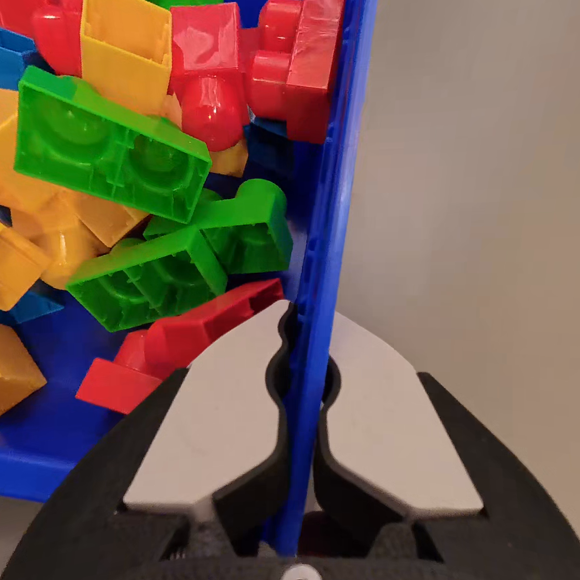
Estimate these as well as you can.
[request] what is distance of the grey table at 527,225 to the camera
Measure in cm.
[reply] Maybe 21.5 cm.
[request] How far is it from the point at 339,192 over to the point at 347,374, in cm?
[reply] My estimate is 5.1 cm.
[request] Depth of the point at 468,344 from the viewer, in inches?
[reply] Its depth is about 7.6 in.
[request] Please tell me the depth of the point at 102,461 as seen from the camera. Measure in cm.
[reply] I'd estimate 7.0 cm.
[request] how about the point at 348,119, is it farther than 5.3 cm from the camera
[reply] Yes
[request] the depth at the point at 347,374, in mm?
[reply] It's roughly 92 mm from the lens.
